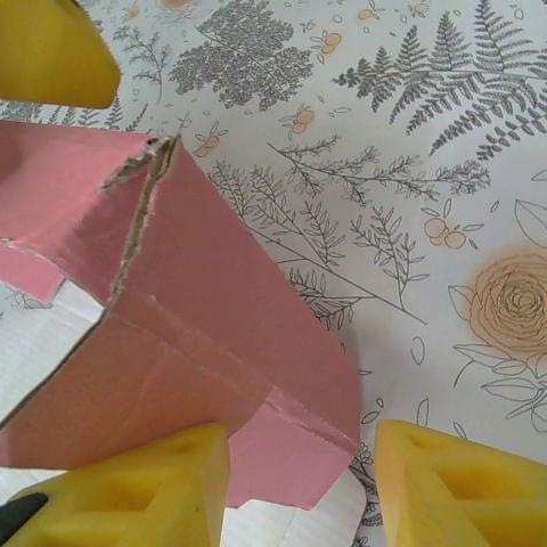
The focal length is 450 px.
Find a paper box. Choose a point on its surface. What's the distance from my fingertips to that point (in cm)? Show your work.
Where the fingertips would meet: pixel (301, 442), depth ≈ 9.3 cm
Paper box: pixel (205, 336), depth ≈ 7.7 cm
Ahead = object depth − fingertip depth = 7.7 − 9.3 = -1.6 cm
Right of the fingertips ≈ -1.7 cm
Down from the fingertips ≈ -2.5 cm
Straight-line distance = √(ahead² + right² + down²) = √((-1.6)² + (-1.7)² + (-2.5)²) = 3.4 cm
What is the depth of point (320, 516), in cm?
16.2
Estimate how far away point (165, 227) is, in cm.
7.1
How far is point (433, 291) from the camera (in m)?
0.181
